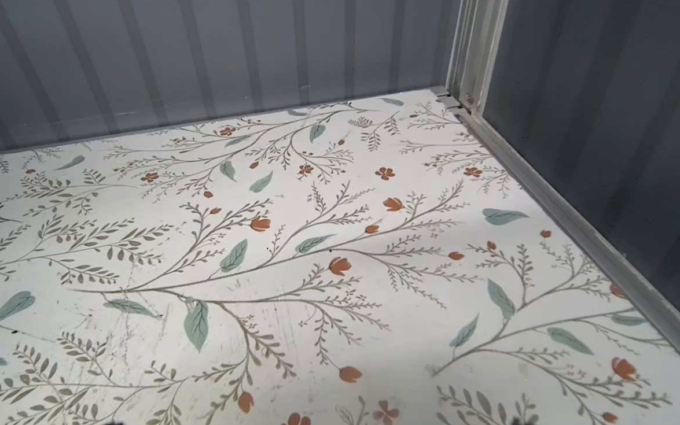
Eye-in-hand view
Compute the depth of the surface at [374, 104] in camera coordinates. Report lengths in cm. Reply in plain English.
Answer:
The camera is 43.7 centimetres from the surface at [374, 104].
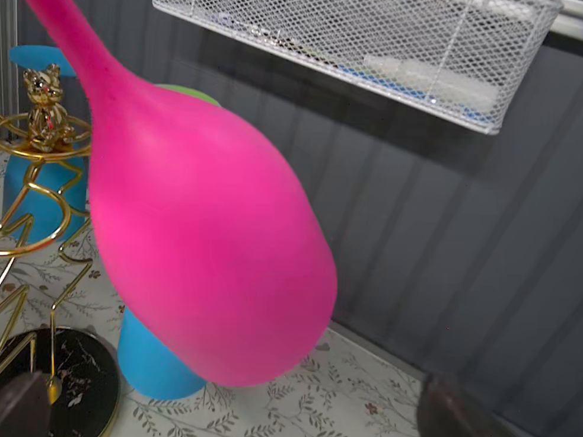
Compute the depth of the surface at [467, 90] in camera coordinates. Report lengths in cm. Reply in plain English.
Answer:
The camera is 36.5 centimetres from the surface at [467, 90].
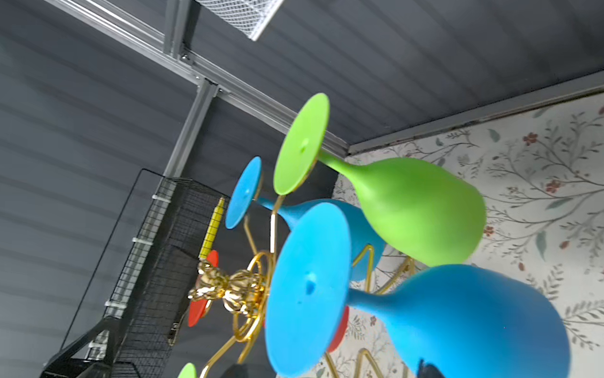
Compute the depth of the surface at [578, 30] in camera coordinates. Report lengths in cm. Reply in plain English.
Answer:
The camera is 34.0 centimetres from the surface at [578, 30].
